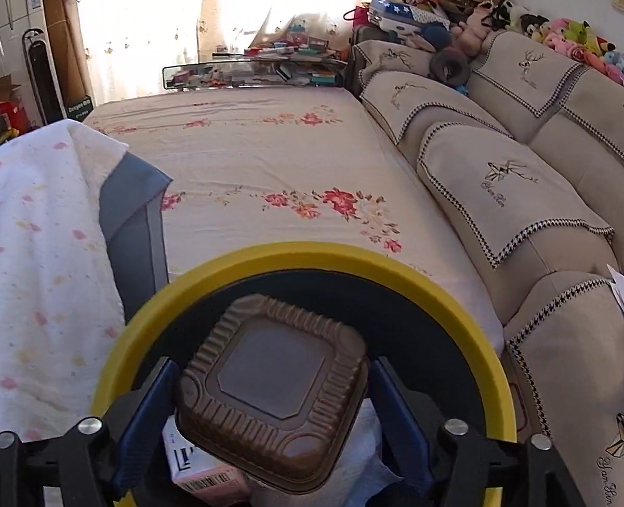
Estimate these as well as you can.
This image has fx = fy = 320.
Is the yellow trash bin @ (302, 264) set back farther from the camera than the pink carton @ (206, 477)?
yep
How far is the brown plastic tray @ (273, 397) located from the yellow trash bin @ (302, 264)? In centimetres, please.
My estimate is 12.3 cm.
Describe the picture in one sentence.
A gripper holds a brown plastic container over a dark bin with a yellow rim, in a room with a flower-patterned cloth-covered surface and a beige sofa.
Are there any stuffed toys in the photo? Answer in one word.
Yes
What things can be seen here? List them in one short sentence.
There is a brown plastic container, gripper jaws, a yellow-rimmed bin, a small box, a floral cloth, a beige sofa, plush toys and curtains.
Given the beige sofa @ (535, 186) and the spot at pixel (368, 83), return the one farther from the camera.
The spot at pixel (368, 83), by depth.
